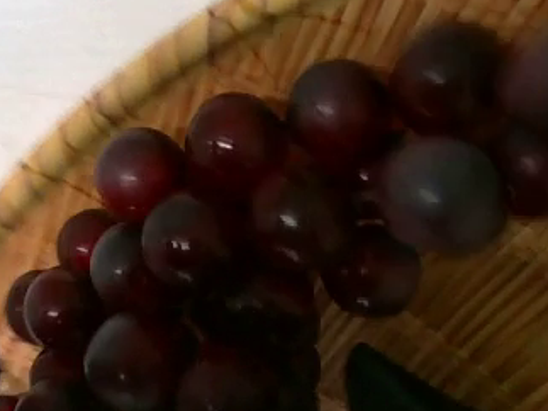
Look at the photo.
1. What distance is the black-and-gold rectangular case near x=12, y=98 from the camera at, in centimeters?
No black-and-gold rectangular case in this image.
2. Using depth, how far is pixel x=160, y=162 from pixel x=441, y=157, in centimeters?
5.4 cm.
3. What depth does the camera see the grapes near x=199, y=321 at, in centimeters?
13.4 cm.
